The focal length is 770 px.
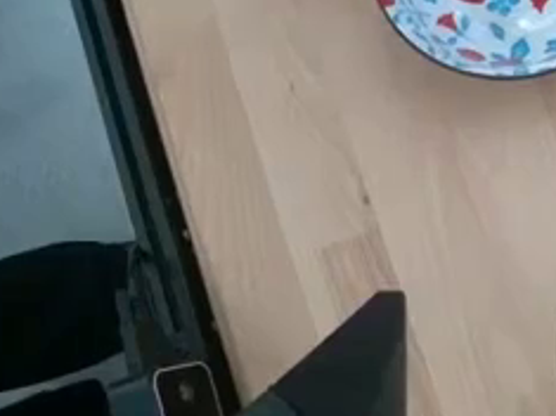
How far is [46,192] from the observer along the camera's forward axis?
145.4cm

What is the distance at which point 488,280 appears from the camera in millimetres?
348

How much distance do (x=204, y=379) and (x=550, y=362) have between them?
0.537 feet

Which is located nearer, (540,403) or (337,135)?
(540,403)

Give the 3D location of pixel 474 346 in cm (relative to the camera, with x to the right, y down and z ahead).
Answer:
(9.2, 6.5, 34.8)

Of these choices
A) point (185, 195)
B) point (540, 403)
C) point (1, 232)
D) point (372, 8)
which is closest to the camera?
point (540, 403)

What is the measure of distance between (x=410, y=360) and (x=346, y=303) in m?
0.04

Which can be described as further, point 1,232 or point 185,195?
point 1,232

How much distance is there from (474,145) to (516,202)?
3.4 cm

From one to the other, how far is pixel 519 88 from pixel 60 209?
1.20 meters

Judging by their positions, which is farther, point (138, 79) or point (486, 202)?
point (138, 79)

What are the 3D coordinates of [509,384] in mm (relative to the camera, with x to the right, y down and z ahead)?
(107, 82, 340)

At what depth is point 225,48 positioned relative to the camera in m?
0.41

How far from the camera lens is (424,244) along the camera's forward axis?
36.1 centimetres

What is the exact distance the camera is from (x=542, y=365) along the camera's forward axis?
33.5cm

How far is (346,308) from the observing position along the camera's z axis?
1.228 feet

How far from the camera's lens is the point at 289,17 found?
0.40 m

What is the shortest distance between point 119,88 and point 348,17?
133 mm

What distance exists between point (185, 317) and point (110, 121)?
11.5 cm

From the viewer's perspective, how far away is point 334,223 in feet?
1.25

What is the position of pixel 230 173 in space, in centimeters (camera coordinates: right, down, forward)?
(-2.2, -1.8, 40.6)

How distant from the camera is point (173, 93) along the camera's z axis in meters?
0.42

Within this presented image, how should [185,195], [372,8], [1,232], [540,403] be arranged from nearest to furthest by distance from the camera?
[540,403], [372,8], [185,195], [1,232]
